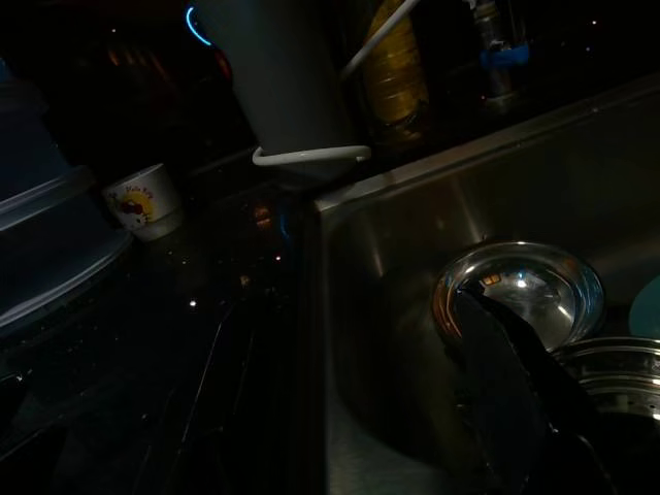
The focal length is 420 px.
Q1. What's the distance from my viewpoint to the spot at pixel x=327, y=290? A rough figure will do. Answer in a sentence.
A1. In this image, the depth of the spot at pixel x=327, y=290 is roughly 32 cm.

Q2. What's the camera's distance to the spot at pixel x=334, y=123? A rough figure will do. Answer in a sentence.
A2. The camera is separated from the spot at pixel x=334, y=123 by 46 cm.

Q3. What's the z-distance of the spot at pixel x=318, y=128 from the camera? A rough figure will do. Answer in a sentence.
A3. As far as I can tell, the spot at pixel x=318, y=128 is 45 cm from the camera.

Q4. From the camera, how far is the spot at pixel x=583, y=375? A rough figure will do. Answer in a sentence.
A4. The camera sees the spot at pixel x=583, y=375 at a depth of 34 cm.

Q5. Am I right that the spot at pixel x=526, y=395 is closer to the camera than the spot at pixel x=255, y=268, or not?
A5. yes

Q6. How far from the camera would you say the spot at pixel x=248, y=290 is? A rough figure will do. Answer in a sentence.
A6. Measured from the camera, the spot at pixel x=248, y=290 is 30 cm away.

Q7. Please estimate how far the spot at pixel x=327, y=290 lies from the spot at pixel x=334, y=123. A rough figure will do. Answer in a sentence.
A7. A string stretched from the spot at pixel x=327, y=290 to the spot at pixel x=334, y=123 would measure 22 cm.

